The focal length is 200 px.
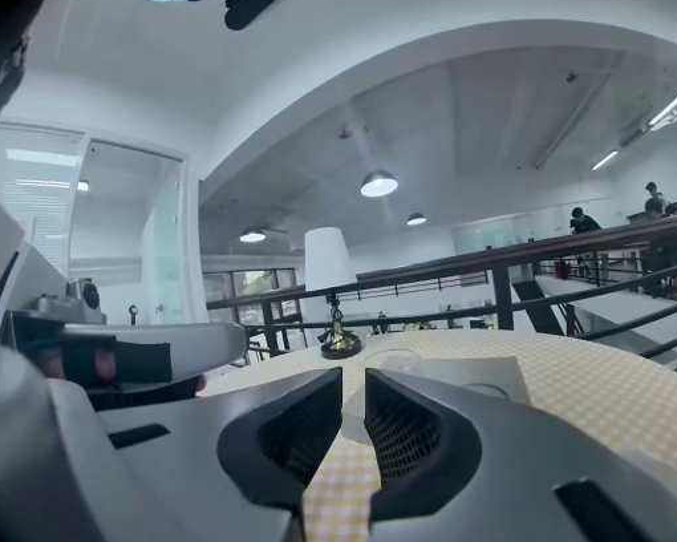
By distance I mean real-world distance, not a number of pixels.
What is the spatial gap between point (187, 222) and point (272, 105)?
3.684 feet

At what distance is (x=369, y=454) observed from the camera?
195mm

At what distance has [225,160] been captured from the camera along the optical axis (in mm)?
1416

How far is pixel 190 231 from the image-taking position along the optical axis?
1.475 meters

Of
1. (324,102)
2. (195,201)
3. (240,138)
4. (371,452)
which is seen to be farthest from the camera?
(195,201)

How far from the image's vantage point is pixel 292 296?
1.113m

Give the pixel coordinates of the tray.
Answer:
[470, 376]

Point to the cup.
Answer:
[389, 360]

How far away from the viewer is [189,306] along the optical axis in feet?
4.588

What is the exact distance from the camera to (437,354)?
45.0cm

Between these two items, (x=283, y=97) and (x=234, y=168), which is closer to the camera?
(x=283, y=97)

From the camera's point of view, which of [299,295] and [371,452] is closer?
[371,452]

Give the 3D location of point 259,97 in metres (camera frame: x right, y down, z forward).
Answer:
(-0.650, -1.350, 1.250)

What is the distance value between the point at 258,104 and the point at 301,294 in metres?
1.472

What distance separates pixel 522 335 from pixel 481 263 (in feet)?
1.006

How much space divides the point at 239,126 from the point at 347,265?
5.279 ft

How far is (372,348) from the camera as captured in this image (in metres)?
0.575

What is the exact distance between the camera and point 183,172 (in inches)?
57.57

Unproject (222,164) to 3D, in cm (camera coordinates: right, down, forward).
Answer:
(-97.7, -87.8, 145.2)
